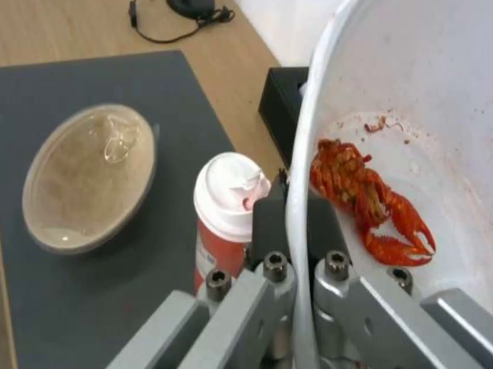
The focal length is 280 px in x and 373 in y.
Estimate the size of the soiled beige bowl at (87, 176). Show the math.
Actual span ≈ 15.5 cm
Opposite edges: (44, 142), (133, 213)
Apparent span = √((133 − 44)² + (213 − 142)²) = 114 px
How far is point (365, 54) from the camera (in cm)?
16.7
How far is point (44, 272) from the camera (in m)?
0.389
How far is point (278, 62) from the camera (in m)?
0.845
